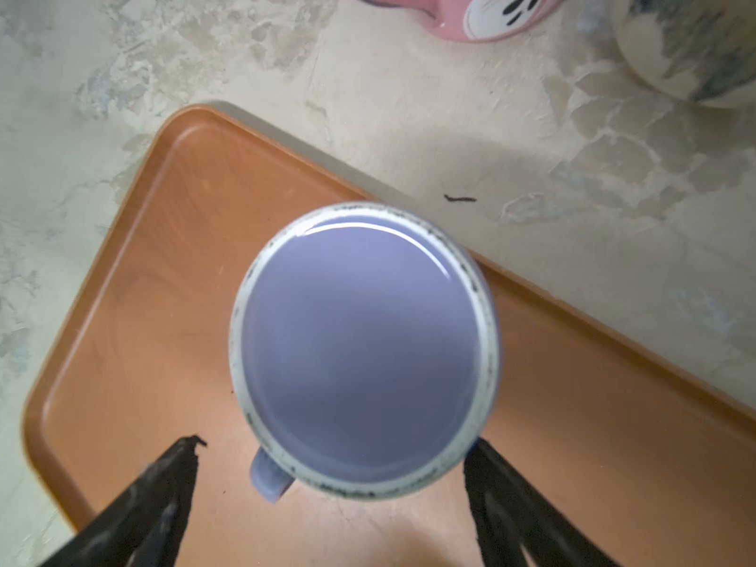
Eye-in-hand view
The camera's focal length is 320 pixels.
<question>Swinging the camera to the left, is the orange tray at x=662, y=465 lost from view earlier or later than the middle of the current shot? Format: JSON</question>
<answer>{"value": "earlier"}</answer>
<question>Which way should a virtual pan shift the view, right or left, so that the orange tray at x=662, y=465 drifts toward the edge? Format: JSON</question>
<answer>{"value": "left"}</answer>
